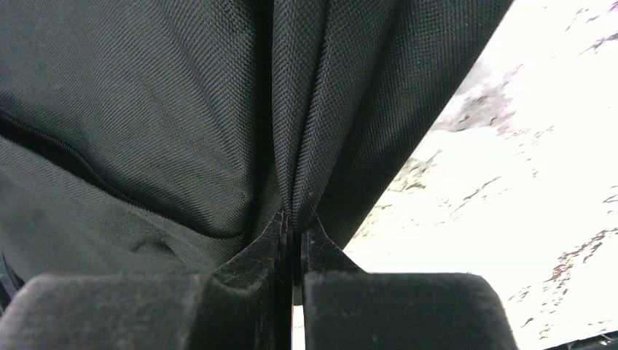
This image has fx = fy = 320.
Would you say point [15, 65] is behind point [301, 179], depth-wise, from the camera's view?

yes

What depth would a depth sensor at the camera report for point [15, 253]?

252 mm

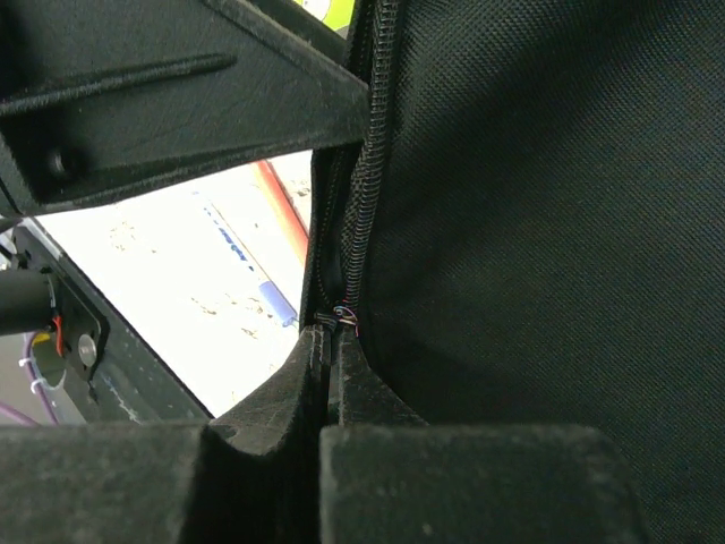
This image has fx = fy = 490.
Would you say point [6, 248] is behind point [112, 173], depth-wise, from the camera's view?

yes

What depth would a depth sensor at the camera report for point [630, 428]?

191 mm

